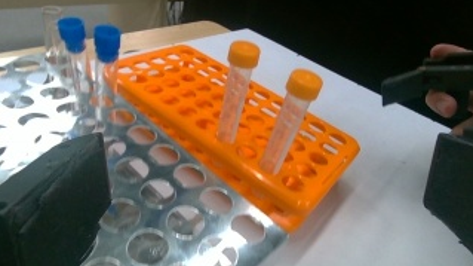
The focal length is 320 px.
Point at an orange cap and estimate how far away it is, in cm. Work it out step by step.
Location: (245, 52)
Edges: (229, 50), (259, 58)
Span in pixels = sqrt((259 - 229)**2 + (58 - 50)**2) = 31 px
Real span ~ 2.1 cm
Depth = focal length * real span / span in pixels = 320 * 2.1 / 31 = 21.7 cm
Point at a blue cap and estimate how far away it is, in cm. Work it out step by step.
Location: (107, 36)
Edges: (108, 24), (108, 61)
Span in pixels = 61 - 24 = 37 px
Real span ~ 2.2 cm
Depth = focal length * real span / span in pixels = 320 * 2.2 / 37 = 19.0 cm
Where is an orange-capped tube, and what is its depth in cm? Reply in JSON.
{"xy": [303, 86], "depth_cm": 19.5}
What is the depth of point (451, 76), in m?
0.28
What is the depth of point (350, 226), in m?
0.29
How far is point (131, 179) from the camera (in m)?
0.18
